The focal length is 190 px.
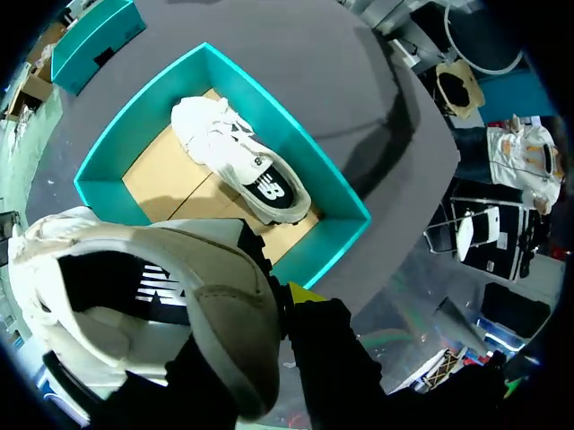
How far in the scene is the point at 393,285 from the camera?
147.0 centimetres

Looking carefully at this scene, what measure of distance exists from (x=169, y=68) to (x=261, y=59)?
0.24 m

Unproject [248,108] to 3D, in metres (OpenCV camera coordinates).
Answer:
(-0.051, -0.171, 0.272)

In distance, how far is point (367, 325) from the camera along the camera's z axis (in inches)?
57.68

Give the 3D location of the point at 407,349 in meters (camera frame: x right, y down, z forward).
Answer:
(1.868, 1.990, 1.760)

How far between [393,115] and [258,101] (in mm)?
398

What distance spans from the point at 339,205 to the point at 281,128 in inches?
5.80

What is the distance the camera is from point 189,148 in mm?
261

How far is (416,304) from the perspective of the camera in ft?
5.26

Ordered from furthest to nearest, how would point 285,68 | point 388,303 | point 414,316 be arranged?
1. point 414,316
2. point 388,303
3. point 285,68

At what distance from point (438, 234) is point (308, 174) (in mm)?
2021

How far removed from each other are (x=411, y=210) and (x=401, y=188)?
0.07 meters

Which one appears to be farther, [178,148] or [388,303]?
[388,303]

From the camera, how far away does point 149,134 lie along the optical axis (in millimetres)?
275

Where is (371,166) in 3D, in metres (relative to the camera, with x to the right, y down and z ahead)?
(0.215, -0.113, 0.400)

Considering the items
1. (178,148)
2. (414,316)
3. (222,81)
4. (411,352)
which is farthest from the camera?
(411,352)

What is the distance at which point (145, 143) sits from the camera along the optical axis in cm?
28.6

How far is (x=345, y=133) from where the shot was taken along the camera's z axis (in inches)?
14.95

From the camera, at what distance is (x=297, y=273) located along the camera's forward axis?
28.1 centimetres

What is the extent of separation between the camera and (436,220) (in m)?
1.37

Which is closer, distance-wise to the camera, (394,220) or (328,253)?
(328,253)

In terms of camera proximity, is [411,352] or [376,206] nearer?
[376,206]

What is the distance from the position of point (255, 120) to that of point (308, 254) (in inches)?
9.59
